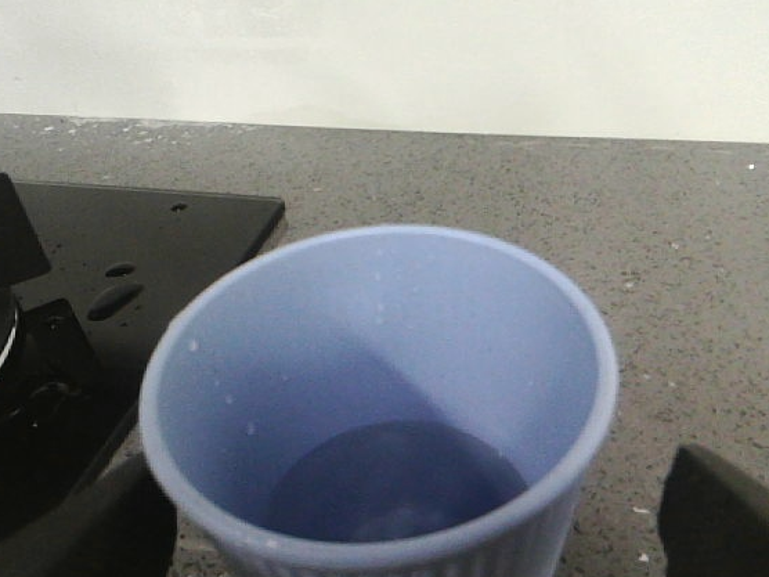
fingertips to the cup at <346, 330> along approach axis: 2.3 cm
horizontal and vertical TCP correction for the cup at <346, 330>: left by 1.7 cm, up by 2.1 cm
